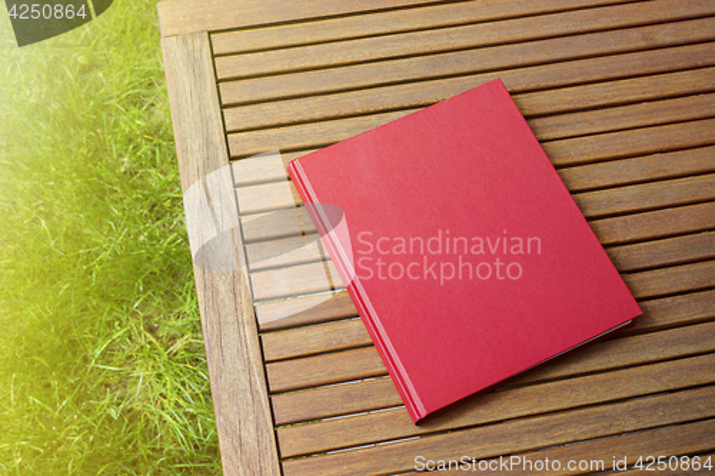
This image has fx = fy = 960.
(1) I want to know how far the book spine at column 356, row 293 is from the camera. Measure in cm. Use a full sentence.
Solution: Relative to the camera, the book spine at column 356, row 293 sits at a depth of 88.1 centimetres.
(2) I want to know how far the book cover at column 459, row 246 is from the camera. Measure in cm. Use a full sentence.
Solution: Relative to the camera, the book cover at column 459, row 246 sits at a depth of 89.1 centimetres.
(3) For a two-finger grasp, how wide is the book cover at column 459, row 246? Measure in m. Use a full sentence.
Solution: For the book cover at column 459, row 246, the width is 0.229 metres.
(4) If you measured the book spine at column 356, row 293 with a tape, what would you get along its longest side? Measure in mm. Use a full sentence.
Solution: Based on the photo, the length of the book spine at column 356, row 293 is estimated at 264 millimetres.
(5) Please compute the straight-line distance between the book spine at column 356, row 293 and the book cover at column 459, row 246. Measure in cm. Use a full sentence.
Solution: In the real scene, the book spine at column 356, row 293 and the book cover at column 459, row 246 are separated by 10.6 centimetres, point to point.
